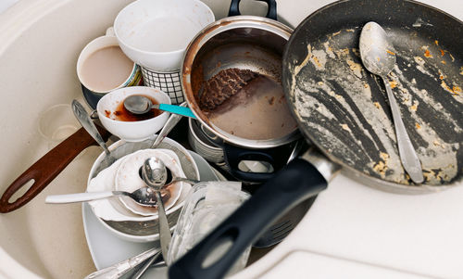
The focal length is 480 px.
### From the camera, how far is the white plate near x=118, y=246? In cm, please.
About 58.4 centimetres

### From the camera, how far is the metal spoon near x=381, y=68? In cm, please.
About 56.7 centimetres

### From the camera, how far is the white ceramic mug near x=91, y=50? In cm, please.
About 67.3 centimetres

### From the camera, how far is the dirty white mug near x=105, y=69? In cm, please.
About 67.4 centimetres

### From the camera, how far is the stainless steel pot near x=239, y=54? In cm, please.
About 65.6 centimetres

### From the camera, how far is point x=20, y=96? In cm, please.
About 62.8 centimetres

